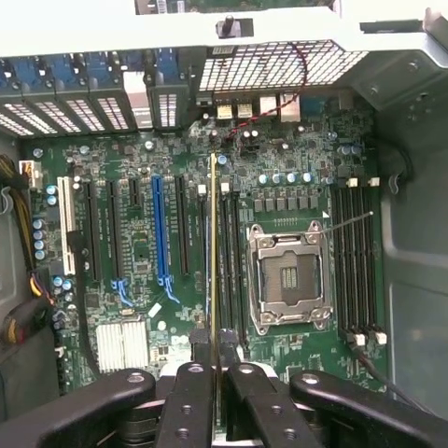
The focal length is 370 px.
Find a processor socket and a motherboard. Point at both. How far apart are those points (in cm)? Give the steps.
Processor socket: at (288, 263), depth ~ 33.8 cm
Motherboard: at (297, 285), depth ~ 33.9 cm
Gap in the image plane ~ 2.2 cm
Depth gap = 33.9 - 33.8 = 0.1 cm
Total distance = sqrt(gap in the image plane**2 + depth gap**2) = sqrt(2.2**2 + 0.1**2) = 2.2 cm
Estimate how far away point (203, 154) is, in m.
0.34
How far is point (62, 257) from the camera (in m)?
0.33
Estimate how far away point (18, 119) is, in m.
0.27
